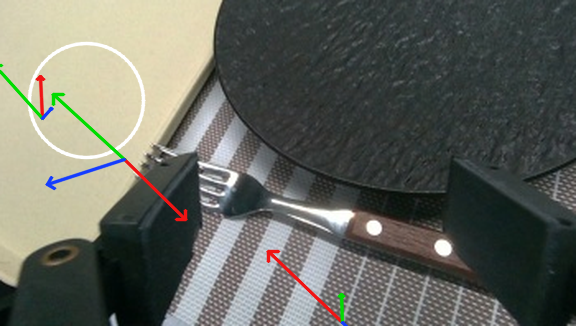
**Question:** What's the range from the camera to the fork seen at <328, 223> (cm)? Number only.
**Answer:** 15.9

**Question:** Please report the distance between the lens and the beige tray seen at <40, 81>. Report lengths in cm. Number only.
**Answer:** 24.3

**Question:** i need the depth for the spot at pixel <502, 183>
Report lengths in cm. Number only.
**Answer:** 8.0

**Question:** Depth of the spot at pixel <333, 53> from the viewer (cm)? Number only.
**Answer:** 19.0

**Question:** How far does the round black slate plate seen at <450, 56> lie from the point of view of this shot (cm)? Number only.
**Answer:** 17.7

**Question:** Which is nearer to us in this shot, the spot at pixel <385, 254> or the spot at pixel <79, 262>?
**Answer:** spot at pixel <79, 262>

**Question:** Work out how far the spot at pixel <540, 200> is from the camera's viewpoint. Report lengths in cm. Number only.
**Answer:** 7.3

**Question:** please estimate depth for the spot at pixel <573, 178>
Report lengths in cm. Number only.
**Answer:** 15.3

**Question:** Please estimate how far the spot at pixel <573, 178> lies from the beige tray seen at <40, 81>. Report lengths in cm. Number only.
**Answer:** 31.3

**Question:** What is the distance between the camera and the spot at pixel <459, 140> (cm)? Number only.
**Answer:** 15.3

